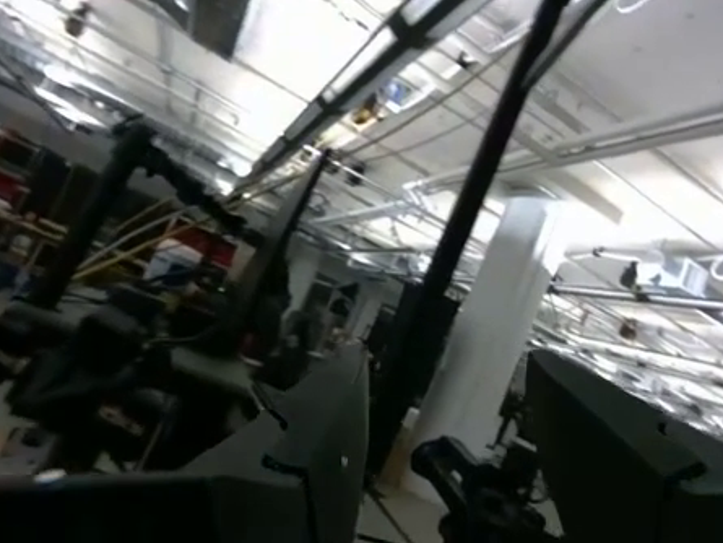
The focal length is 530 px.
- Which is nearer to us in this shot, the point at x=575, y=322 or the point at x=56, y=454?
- the point at x=56, y=454
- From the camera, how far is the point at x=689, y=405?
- about 4.32 metres
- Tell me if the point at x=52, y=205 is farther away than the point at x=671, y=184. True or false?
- true
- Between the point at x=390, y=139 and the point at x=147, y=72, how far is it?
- about 2.18 metres
